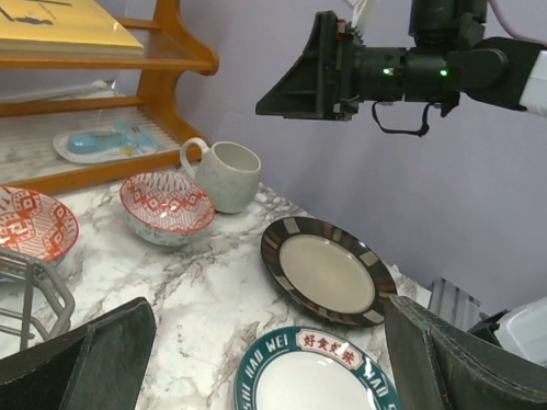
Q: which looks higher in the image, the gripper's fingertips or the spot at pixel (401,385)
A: The gripper's fingertips
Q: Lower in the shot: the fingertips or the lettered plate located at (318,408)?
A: The lettered plate located at (318,408)
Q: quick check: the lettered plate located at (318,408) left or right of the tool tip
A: Right
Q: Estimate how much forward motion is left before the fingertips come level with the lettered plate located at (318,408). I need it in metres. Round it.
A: ~0.08 metres
